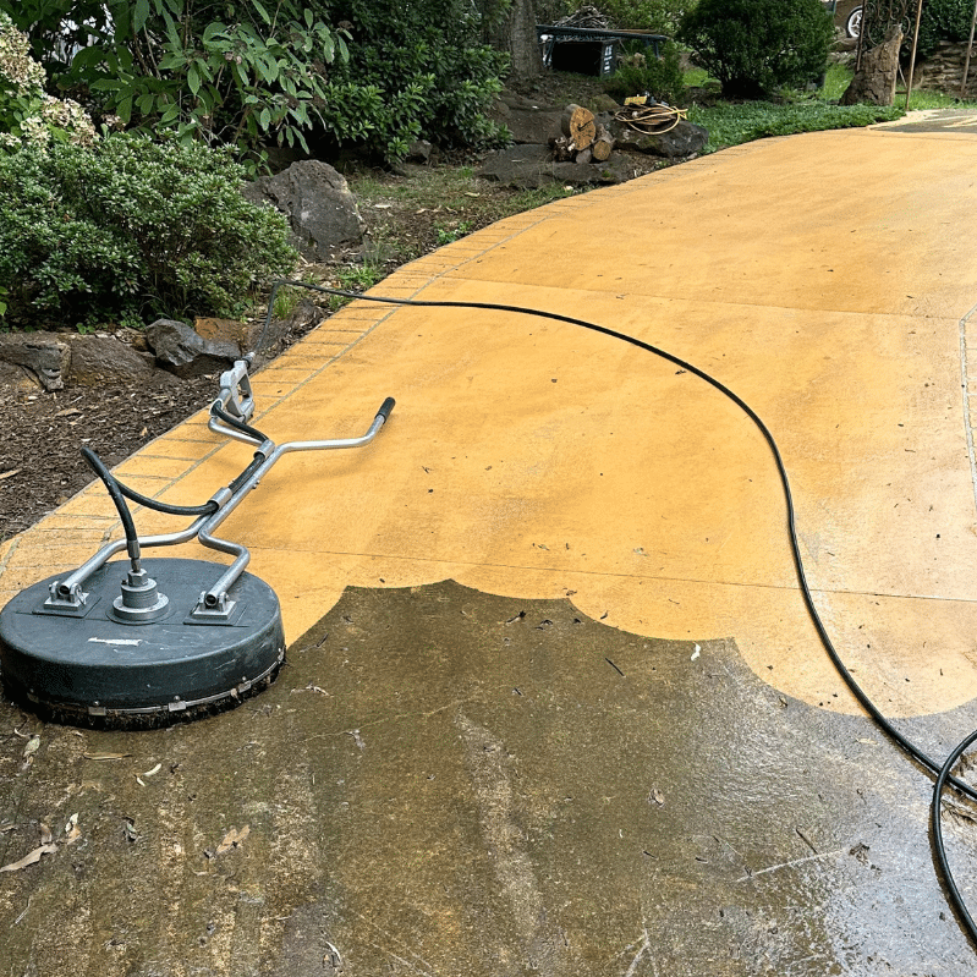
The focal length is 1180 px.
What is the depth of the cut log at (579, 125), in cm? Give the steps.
Opposite edges: (584, 107), (579, 151)
Actual span ≈ 30.9 cm
Span in the image = √((584 - 579)² + (151 - 107)²) = 44 px
Depth = focal length × actual span / span in the image = 1180 × 30.9 / 44 = 828.7 cm
